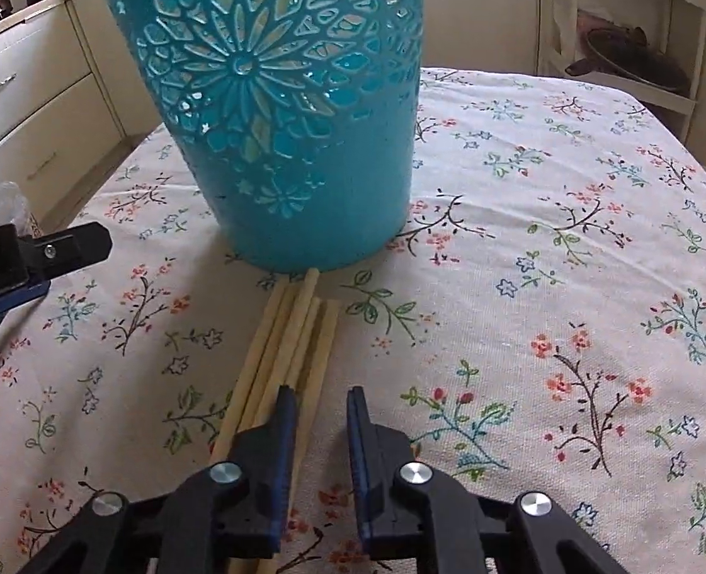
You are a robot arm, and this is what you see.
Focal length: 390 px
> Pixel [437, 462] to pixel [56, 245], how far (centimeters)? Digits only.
16.2
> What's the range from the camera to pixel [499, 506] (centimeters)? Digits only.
7.3
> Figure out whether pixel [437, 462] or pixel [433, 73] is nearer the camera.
pixel [437, 462]
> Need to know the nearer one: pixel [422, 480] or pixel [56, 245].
pixel [422, 480]
